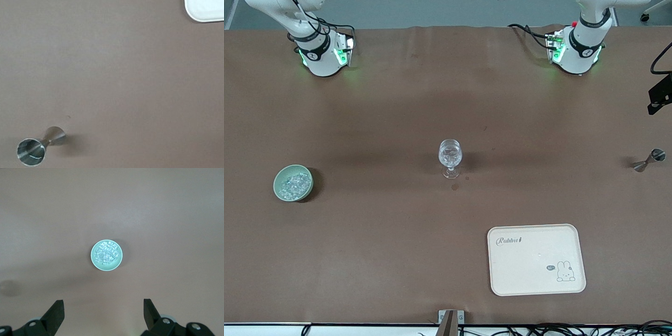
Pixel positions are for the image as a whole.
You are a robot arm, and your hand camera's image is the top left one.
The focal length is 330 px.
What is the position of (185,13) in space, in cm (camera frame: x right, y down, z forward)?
(13.9, -13.4, 61.4)

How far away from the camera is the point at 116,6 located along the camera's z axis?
0.638m

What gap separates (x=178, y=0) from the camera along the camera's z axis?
615 mm

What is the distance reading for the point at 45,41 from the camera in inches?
26.36

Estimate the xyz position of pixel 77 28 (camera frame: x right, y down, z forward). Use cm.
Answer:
(-6.3, -10.5, 65.6)

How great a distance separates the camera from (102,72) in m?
0.653

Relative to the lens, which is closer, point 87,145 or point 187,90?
point 187,90

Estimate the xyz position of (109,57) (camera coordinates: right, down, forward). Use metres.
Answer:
(-0.003, -0.050, 0.648)

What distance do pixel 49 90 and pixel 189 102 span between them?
27.6cm

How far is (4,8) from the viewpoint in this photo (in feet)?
2.229

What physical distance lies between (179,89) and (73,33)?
23.1cm

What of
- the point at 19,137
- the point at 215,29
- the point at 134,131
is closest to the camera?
the point at 215,29

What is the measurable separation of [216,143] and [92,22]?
33.6cm

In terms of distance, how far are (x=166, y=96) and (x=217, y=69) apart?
11.1cm

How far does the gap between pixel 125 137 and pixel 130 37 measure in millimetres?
195

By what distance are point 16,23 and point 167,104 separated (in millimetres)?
329

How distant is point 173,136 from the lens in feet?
2.080

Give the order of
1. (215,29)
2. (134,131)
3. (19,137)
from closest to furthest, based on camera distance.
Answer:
(215,29)
(134,131)
(19,137)

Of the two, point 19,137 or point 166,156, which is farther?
point 19,137

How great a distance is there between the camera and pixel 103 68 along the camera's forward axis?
65.2 centimetres

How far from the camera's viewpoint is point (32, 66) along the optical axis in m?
0.678

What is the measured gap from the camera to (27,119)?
689 millimetres

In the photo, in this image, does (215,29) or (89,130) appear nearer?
(215,29)
